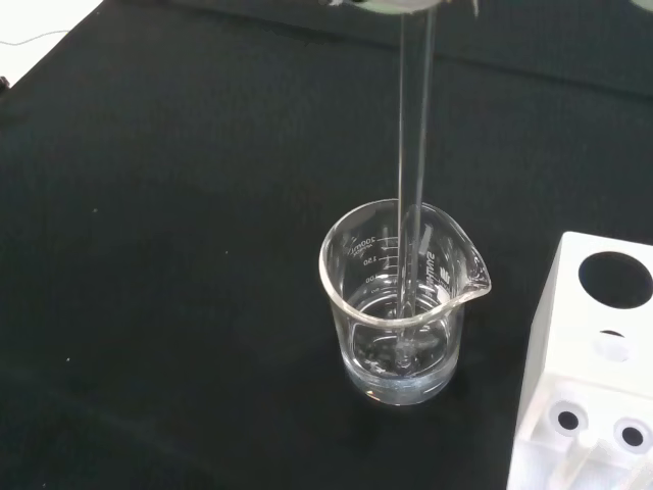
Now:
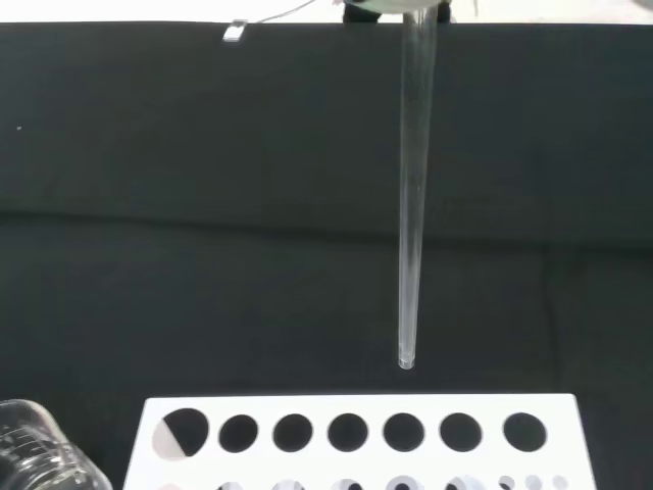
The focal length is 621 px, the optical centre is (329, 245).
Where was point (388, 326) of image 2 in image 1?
out of view
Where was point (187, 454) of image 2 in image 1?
[611, 306]
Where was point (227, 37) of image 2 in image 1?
out of view
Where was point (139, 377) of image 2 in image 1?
[472, 224]
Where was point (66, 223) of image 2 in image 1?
[380, 52]
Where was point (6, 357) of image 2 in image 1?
[324, 177]
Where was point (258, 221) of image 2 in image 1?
[608, 81]
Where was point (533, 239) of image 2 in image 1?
out of view
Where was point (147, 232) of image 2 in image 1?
[472, 75]
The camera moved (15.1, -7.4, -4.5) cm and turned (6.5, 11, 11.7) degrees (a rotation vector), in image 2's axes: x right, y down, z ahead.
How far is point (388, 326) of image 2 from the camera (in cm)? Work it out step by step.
In image 1: out of view, so can't triangulate
Depth ~ 46.6 cm
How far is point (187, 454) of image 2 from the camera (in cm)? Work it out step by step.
In image 1: (611, 306)
Lens distortion: small
Corrected for the turn = (611, 306) rotated by (-6.5, -11, -11.7) degrees = (493, 327)
Parallax in x = 493 - 187 = 306 px
Pixels from centre = 493 - 329 = 164 px
Depth = (focal length * move right - pixels from centre * move ahead) / parallax = (621 * 15.1 - 164 * (-4.5)) / 306 = (9377.1 - (-738)) / 306 = 10115.1 / 306 = 33.1 cm
